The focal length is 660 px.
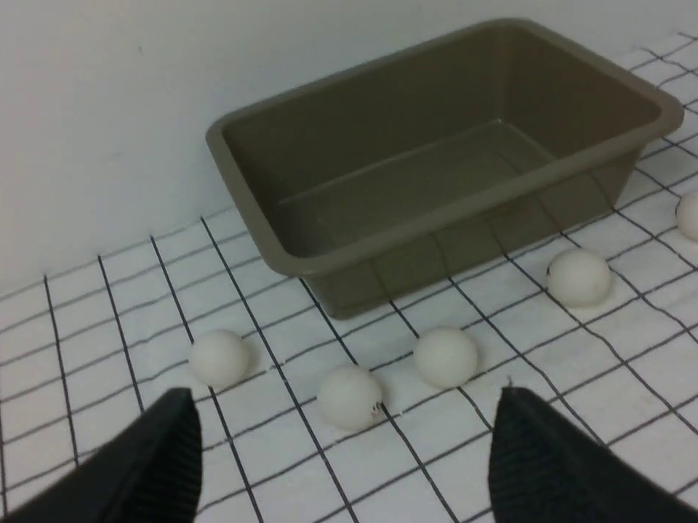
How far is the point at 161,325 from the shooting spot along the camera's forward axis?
0.508 m

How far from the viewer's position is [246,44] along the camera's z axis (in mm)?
525

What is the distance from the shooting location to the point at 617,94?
497mm

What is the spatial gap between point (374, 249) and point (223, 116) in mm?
226

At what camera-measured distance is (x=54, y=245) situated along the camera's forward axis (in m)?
0.562

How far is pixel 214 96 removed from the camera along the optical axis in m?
0.541

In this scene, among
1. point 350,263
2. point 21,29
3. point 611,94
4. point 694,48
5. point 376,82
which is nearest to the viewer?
point 350,263

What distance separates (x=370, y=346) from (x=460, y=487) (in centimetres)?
12.1

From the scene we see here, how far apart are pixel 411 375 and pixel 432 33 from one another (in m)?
0.320

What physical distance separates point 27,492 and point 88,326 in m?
0.142

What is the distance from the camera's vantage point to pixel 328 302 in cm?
45.9

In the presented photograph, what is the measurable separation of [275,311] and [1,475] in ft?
0.698

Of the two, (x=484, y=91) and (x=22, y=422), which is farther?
(x=484, y=91)

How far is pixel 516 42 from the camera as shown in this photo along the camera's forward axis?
1.937 feet

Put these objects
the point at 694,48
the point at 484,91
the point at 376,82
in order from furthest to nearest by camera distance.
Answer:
the point at 694,48
the point at 484,91
the point at 376,82

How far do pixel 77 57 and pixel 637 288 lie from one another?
43.1 centimetres

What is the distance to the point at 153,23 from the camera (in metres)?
0.486

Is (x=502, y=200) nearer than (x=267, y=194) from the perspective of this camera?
Yes

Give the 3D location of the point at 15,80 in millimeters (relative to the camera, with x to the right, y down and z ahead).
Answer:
(-240, -130, 471)

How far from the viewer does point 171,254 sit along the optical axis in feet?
1.872

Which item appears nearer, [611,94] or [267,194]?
[611,94]

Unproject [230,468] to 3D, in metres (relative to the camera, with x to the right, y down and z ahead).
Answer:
(-0.073, 0.129, 0.405)

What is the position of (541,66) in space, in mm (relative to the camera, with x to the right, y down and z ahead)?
(164, -167, 569)
